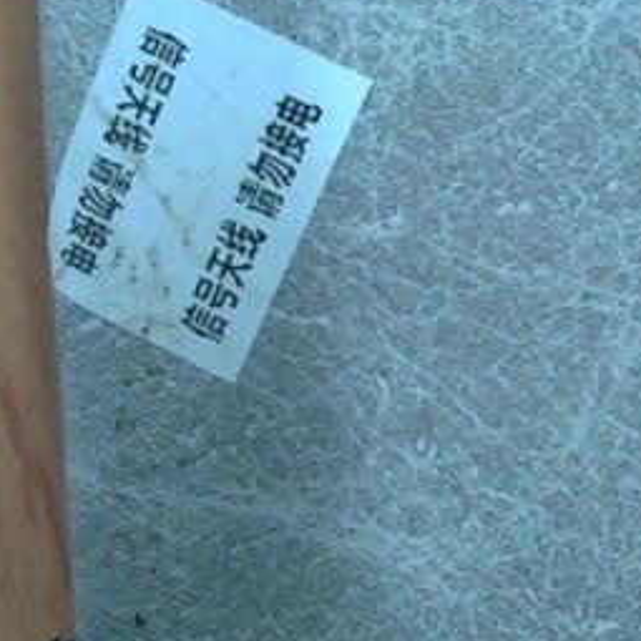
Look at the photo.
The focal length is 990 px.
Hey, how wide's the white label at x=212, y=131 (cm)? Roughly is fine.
Around 2cm
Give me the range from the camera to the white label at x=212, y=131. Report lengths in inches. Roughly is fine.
Around 3in
